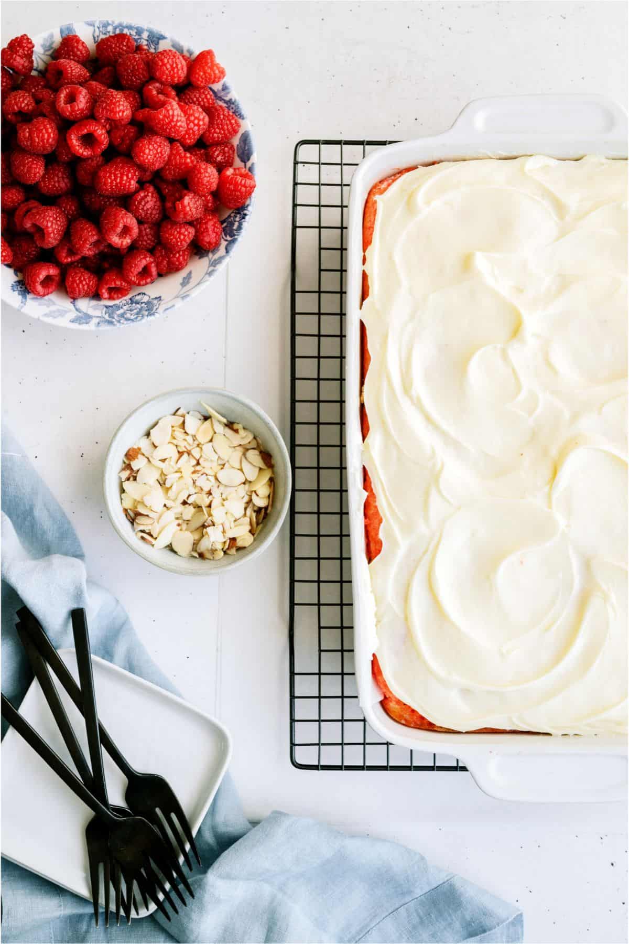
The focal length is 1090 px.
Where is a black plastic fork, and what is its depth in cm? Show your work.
Location: (84, 773)
Endpoints: (22, 623), (118, 920)
Size in pixels = sqrt((118 - 22)^2 + (920 - 623)^2) = 312 px
Physical size ≈ 18.4 cm
Distance = focal length * physical size / size in pixels = 1090 * 18.4 / 312 = 64.3 cm
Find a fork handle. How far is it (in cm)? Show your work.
Location: (89, 701)
Endpoints: (77, 609), (106, 805)
Size in pixels = sqrt((106 - 77)^2 + (805 - 609)^2) = 198 px
Physical size ≈ 11.6 cm
Distance = focal length * physical size / size in pixels = 1090 * 11.6 / 198 = 63.9 cm
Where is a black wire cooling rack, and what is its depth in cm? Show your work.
Location: (327, 481)
Endpoints: (313, 141), (337, 769)
Size in pixels = sqrt((337 - 313)^2 + (769 - 141)^2) = 628 px
Physical size ≈ 39.2 cm
Distance = focal length * physical size / size in pixels = 1090 * 39.2 / 628 = 68.0 cm
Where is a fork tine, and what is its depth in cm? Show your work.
Location: (94, 885)
Endpoints: (93, 856), (97, 926)
Size in pixels = sqrt((97 - 93)^2 + (926 - 856)^2) = 70 px
Physical size ≈ 4.1 cm
Distance = focal length * physical size / size in pixels = 1090 * 4.1 / 70 = 63.8 cm
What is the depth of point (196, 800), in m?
0.655
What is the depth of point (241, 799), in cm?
68.2
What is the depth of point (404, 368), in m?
0.592
